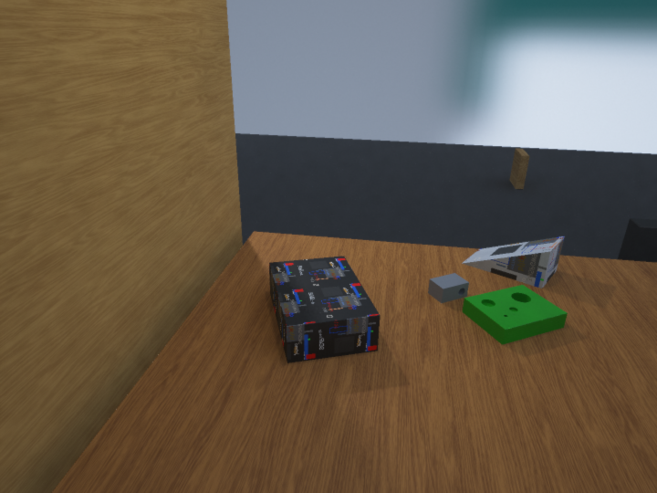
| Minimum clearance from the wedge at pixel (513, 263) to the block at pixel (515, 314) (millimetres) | 69 |
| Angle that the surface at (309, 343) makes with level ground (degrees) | 90 |
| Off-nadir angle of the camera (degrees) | 65 |
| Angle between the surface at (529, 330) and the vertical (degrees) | 0 |
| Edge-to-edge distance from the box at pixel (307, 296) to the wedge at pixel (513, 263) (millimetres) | 295 |
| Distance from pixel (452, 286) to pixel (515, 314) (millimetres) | 130 |
